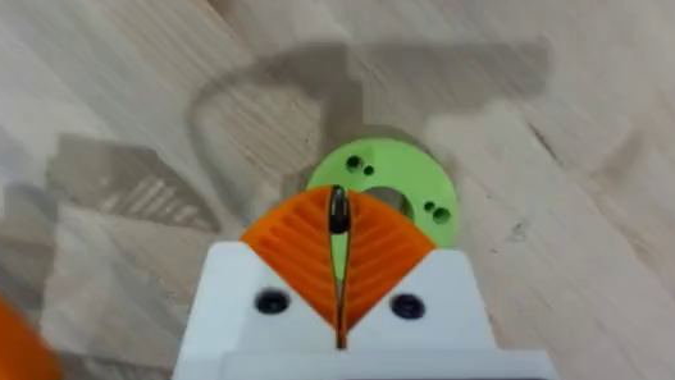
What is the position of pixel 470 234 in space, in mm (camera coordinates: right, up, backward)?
(81, -27, -291)

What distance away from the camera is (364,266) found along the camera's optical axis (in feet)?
0.527

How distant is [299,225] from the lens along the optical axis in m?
0.169

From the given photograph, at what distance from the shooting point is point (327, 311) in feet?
0.461

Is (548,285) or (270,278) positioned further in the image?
(548,285)

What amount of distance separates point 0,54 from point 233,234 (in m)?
0.165

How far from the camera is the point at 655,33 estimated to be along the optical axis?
0.263 m

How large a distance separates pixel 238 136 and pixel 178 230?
70mm

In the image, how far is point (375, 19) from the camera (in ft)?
0.837

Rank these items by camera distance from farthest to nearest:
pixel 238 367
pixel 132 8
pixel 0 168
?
1. pixel 0 168
2. pixel 132 8
3. pixel 238 367

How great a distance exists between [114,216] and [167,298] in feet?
0.200

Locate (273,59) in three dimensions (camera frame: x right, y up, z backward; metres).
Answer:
(-0.036, 0.073, -0.259)

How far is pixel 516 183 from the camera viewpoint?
0.284 m

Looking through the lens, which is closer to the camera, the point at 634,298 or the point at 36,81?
the point at 36,81

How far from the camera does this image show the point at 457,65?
264 mm

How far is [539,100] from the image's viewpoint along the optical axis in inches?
10.67

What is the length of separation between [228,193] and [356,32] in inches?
4.70

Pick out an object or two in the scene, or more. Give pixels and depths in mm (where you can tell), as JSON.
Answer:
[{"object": "small dark screw", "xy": [340, 210]}, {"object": "green round holder", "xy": [387, 178], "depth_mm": 263}]
